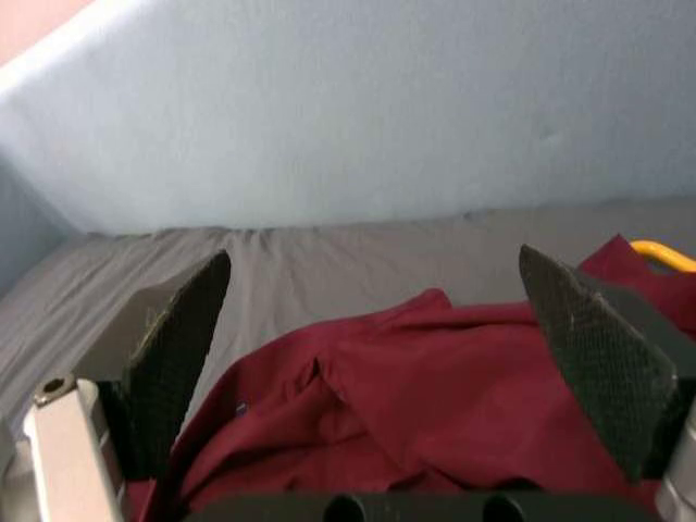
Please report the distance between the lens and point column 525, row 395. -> It's roughly 26.8cm from the lens.
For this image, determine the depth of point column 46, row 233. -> Close to 109.2cm.
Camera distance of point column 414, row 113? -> I'd estimate 48.1cm.
